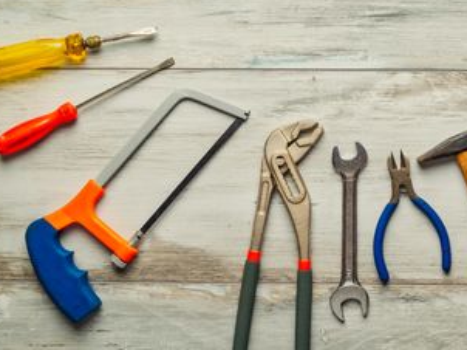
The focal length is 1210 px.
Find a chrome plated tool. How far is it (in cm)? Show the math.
Pixel: (348, 234)
Edges: (344, 321), (357, 143)
Size in pixels = sqrt((357 - 344)^2 + (321 - 143)^2) = 178 px
Real size: about 16.7 cm
Depth = focal length * real size / size in pixels = 1210 * 16.7 / 178 = 113.5 cm
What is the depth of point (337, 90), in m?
1.187
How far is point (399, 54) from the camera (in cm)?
119.5
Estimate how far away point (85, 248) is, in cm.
114.6
